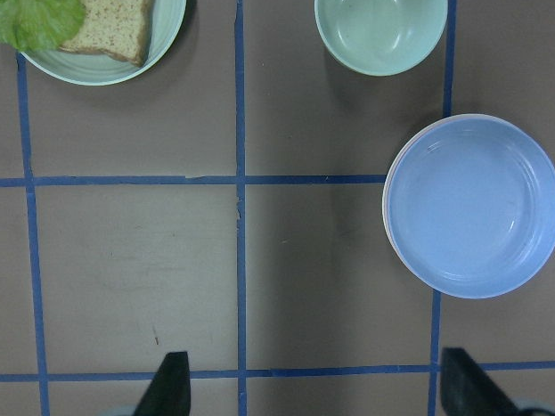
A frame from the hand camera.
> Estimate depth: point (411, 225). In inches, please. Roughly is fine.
about 19 in
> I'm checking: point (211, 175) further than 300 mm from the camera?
yes
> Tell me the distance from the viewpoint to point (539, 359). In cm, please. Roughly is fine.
about 53 cm
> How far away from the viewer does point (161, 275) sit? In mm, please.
about 495 mm
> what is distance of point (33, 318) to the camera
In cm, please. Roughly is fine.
about 50 cm
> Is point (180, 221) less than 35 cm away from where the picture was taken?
no
